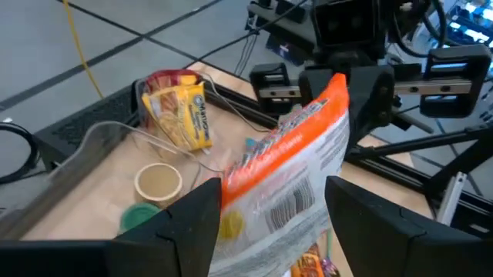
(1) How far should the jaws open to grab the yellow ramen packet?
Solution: Something like 100 millimeters.
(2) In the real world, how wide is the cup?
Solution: Roughly 59 millimeters.
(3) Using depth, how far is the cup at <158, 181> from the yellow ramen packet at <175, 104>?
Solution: Best guess: 181 millimeters.
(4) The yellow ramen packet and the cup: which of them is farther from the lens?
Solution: That's the yellow ramen packet.
